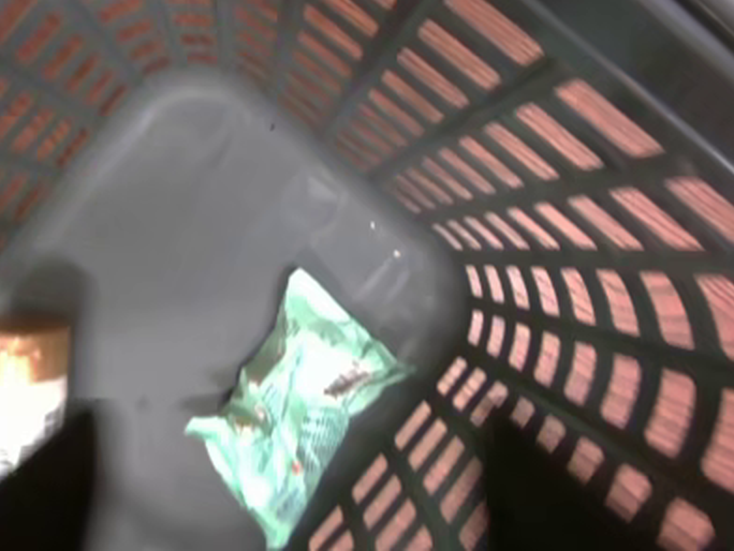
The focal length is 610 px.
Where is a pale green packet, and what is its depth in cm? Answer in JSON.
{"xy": [321, 370], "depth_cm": 33.1}
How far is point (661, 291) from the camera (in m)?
0.182
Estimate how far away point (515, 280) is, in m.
0.275
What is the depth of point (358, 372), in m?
0.338
